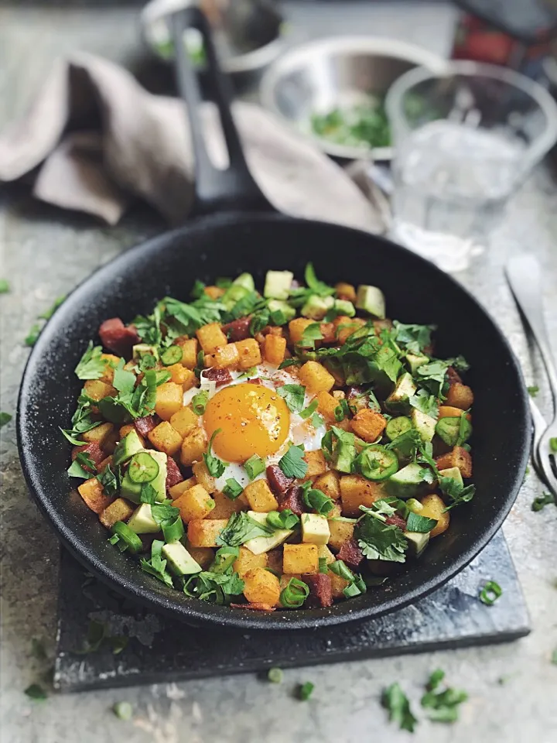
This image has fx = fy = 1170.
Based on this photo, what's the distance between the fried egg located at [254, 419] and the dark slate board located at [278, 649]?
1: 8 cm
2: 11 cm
2

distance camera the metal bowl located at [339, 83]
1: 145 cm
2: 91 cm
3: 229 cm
2

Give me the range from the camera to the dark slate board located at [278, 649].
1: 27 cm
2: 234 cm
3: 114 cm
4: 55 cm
4

